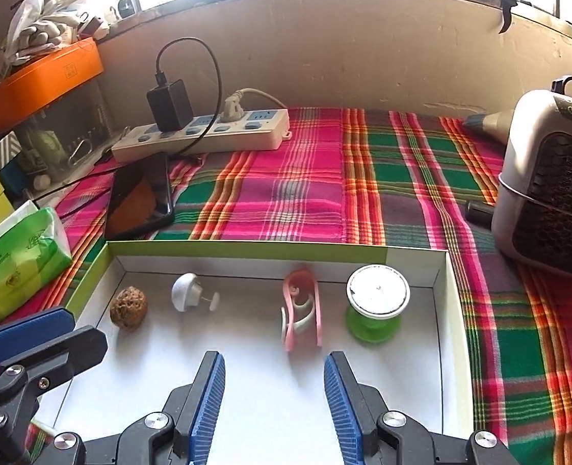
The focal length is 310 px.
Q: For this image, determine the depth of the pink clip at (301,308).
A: 17.2 cm or so.
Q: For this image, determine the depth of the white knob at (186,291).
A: 18.3 cm or so.
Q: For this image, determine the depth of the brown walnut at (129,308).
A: 17.8 cm or so.
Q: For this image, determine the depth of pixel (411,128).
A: 37.8 cm or so.
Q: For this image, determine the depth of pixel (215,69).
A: 46.0 cm or so.
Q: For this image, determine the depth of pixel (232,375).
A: 16.1 cm or so.
